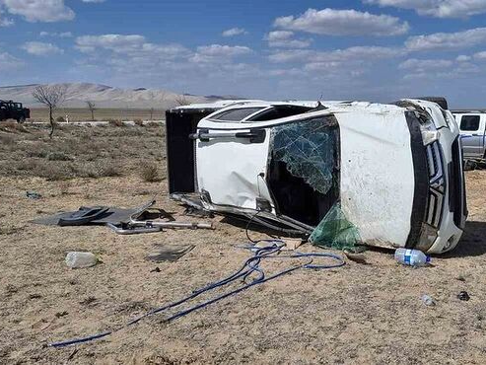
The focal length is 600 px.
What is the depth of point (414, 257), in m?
6.52
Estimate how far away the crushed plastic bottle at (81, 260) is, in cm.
643.0
